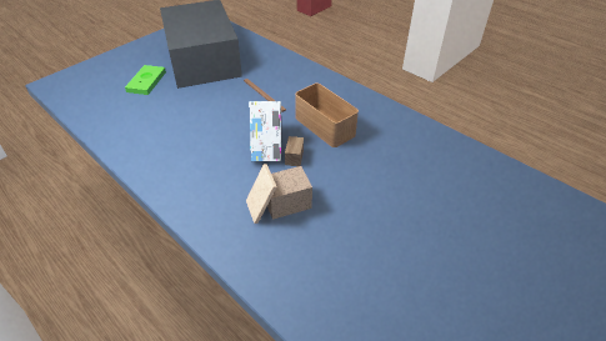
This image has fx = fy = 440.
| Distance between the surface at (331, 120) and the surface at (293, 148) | 8.5 cm |
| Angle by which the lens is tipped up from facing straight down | 45° |
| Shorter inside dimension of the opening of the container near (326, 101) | 5.7 cm |
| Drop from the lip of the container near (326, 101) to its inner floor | 5.7 cm |
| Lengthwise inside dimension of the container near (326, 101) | 11.7 cm |
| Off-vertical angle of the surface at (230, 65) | 0° |
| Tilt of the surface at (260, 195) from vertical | 25° |
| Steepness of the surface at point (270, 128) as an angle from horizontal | 56° |
